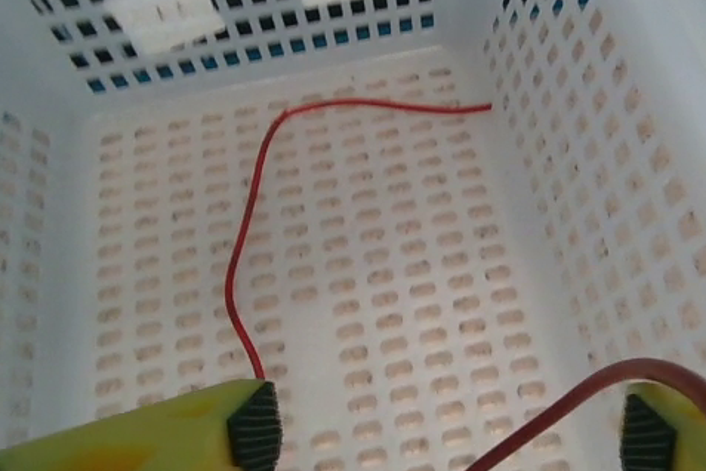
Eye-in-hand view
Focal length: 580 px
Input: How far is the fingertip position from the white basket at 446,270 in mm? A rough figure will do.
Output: about 143 mm
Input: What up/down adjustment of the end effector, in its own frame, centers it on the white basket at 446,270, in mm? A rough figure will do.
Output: down 60 mm
